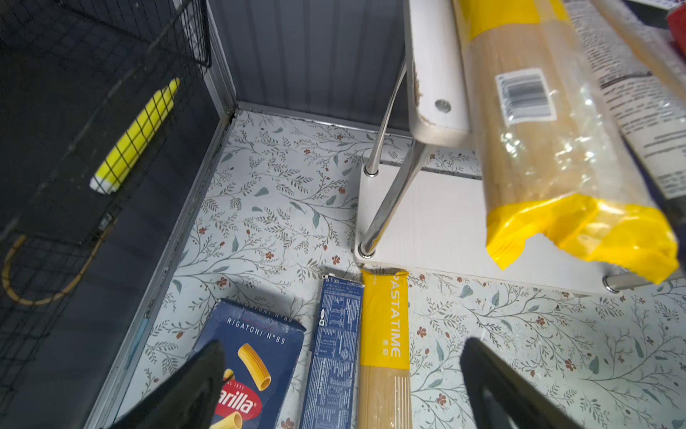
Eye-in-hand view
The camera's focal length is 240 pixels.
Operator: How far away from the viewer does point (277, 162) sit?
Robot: around 54.9 cm
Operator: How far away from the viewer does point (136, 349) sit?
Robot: around 37.9 cm
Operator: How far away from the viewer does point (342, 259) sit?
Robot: around 47.3 cm
